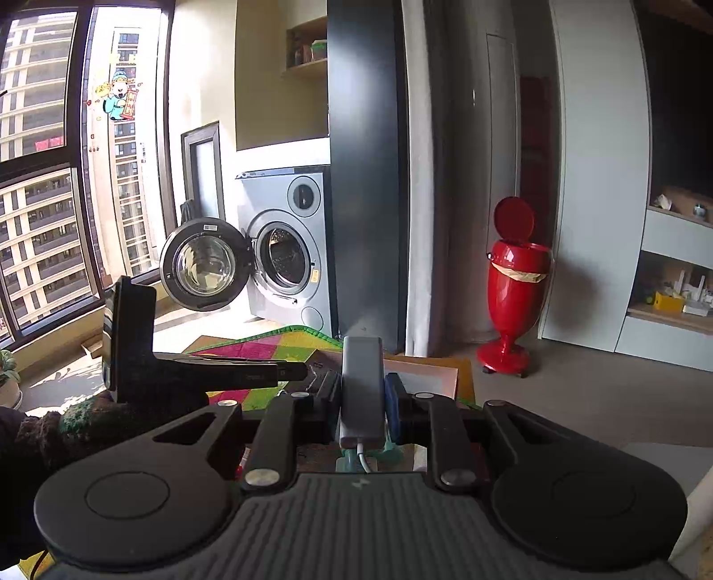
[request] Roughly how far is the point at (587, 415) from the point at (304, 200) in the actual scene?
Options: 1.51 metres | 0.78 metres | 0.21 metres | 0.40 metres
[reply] 1.51 metres
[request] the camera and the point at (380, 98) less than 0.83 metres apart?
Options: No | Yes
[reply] No
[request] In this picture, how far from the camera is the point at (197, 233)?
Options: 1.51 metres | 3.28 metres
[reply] 1.51 metres
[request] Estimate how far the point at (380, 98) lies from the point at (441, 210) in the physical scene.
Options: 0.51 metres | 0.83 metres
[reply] 0.51 metres
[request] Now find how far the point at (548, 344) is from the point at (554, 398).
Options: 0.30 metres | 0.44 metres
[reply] 0.44 metres
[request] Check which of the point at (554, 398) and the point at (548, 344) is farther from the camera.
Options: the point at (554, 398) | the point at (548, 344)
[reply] the point at (548, 344)
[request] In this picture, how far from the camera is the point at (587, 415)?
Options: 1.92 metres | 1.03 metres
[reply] 1.03 metres
